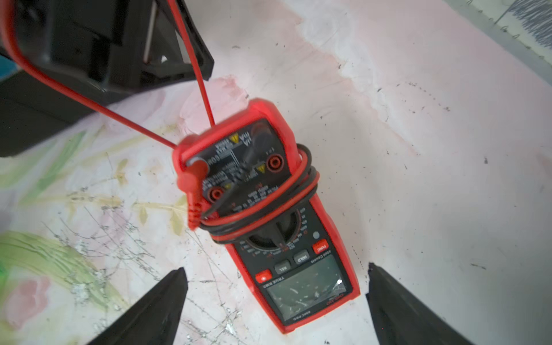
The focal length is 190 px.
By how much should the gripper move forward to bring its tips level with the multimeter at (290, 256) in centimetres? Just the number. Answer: 4.1
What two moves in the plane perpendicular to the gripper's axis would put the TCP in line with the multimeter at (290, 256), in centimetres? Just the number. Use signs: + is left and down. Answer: (-1.2, 3.2)
